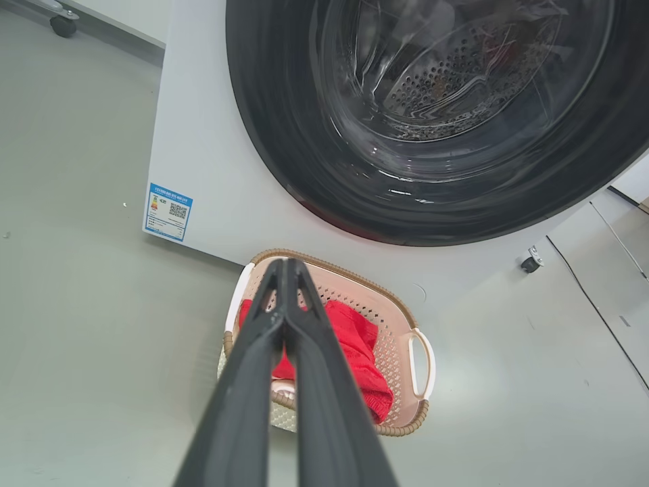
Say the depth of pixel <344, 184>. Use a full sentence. Pixel <344, 184> appears at a camera distance of 46.1 centimeters.
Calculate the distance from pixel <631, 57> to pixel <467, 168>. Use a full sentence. The actual distance between pixel <631, 57> and pixel <467, 168> is close to 19.3 centimeters.
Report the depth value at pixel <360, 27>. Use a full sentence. Pixel <360, 27> has a depth from the camera of 39.4 centimeters.
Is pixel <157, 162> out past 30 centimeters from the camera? yes
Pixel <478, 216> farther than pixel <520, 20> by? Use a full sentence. Along the depth axis, pixel <478, 216> lies beyond pixel <520, 20> by 11.3 centimeters.
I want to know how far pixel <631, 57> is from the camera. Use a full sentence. Relative to the camera, pixel <631, 57> sits at a depth of 37.2 centimeters.
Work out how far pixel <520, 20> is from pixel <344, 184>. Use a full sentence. A straight line from pixel <520, 20> to pixel <344, 184> would be 26.3 centimeters long.
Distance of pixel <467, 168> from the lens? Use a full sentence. The photo places pixel <467, 168> at a depth of 48.7 centimeters.
